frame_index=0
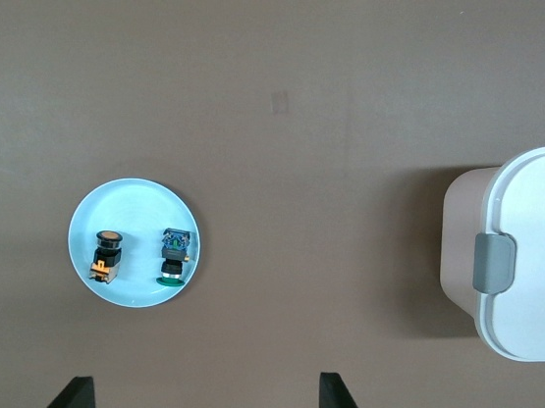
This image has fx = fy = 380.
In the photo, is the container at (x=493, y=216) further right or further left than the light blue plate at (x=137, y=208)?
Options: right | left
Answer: right
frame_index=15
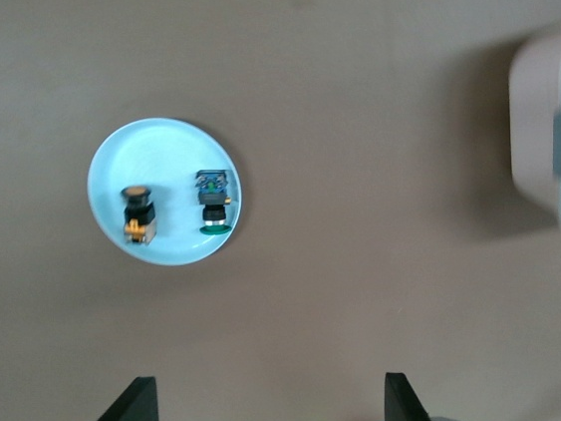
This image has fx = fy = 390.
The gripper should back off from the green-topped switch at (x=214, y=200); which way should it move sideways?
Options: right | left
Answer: right
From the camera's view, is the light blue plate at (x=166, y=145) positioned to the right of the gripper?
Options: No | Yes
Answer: No
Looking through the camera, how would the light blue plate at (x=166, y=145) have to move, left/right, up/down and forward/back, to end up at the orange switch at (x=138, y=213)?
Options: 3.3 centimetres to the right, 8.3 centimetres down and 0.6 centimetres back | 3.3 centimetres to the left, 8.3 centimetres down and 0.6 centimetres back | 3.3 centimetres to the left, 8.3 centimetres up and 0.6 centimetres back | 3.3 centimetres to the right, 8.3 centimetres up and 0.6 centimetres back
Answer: 3.3 centimetres to the left, 8.3 centimetres down and 0.6 centimetres back
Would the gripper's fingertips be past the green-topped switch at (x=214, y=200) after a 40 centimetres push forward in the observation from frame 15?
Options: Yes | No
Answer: Yes
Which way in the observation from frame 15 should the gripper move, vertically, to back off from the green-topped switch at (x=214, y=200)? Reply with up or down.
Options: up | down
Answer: down
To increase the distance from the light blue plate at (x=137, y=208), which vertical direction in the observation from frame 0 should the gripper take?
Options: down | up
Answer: down
